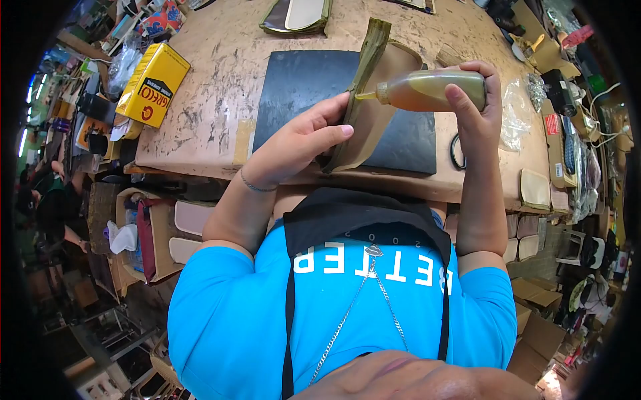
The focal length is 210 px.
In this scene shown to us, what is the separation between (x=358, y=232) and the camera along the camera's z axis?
258mm

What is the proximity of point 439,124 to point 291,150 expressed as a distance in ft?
1.312

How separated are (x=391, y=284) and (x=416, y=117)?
36.2cm

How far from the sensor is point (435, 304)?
7.43 inches

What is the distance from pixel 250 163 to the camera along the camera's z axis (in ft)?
0.764

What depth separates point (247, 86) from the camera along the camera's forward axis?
1.451 ft

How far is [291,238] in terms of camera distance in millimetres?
254

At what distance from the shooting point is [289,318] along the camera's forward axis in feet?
0.558

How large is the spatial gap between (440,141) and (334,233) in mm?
368

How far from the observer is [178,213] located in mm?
630

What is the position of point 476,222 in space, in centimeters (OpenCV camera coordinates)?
(23.3, 3.9, 25.4)

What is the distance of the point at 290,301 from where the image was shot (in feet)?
0.610

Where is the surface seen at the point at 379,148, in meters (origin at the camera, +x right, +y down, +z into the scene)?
(0.111, -0.104, 0.414)

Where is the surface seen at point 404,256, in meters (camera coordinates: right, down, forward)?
(0.098, 0.074, 0.239)

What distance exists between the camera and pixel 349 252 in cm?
24.0
